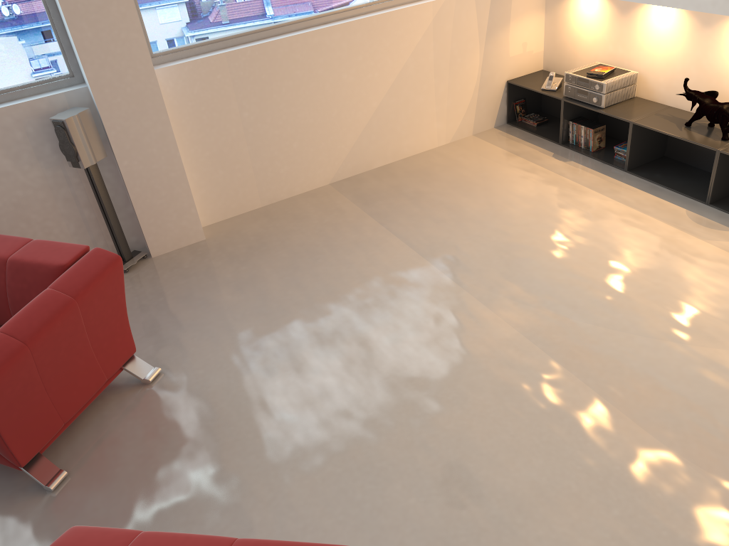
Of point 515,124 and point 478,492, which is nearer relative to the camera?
point 478,492

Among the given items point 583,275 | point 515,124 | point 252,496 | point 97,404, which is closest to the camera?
point 252,496

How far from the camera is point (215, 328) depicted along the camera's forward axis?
12.2 feet

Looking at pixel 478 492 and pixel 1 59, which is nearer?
pixel 478 492

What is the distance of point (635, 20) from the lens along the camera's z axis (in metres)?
4.67

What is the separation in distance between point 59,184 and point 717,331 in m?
4.04

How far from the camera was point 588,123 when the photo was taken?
16.6 ft

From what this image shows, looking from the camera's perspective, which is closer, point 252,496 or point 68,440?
point 252,496

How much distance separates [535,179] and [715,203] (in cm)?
123

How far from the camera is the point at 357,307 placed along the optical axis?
3.73 m

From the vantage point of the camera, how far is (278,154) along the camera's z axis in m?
4.84

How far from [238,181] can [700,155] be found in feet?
11.1

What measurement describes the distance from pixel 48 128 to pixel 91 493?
237cm

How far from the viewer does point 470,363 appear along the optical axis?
3220mm

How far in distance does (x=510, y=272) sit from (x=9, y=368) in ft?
8.82

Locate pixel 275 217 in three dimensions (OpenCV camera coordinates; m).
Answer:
(-0.68, -0.42, 4.80)

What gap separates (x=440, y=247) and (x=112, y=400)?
219cm

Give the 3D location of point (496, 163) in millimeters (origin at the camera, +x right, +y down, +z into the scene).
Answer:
(1072, -893, 5125)

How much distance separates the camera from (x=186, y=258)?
4.45m

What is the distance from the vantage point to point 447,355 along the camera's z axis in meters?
3.29

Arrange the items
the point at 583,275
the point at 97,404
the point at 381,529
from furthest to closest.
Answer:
the point at 583,275
the point at 97,404
the point at 381,529

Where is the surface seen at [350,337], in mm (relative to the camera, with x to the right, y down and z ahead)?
(-77, 358, 3508)

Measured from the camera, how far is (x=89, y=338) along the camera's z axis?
3.08 meters
